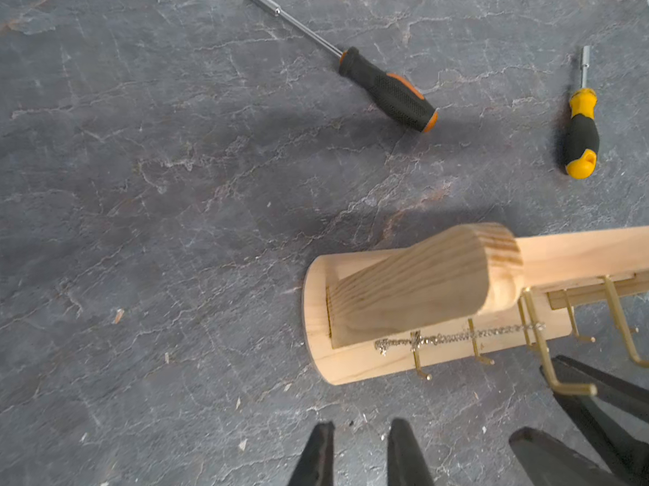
> Ranking the spot at [187, 288] and the spot at [559, 109] by distance from the camera, which comes out farther?
The spot at [559, 109].
> How far does the camera sit from the spot at [43, 261]? No need to be exact.
24 cm.
> What distance separates the spot at [37, 26] from the spot at [49, 261]? No need to be exact.
16 cm.
> Please report the distance between the lens and the spot at [49, 261]. No need to be exact.
25 cm.
> The spot at [37, 26] — depth? No need to be exact.
28 cm.
> What's the z-distance of the spot at [240, 349] from the camera? No need to be exact.
26 cm.
> The spot at [187, 288] from the spot at [559, 109], distance? No need to be exact.
44 cm.
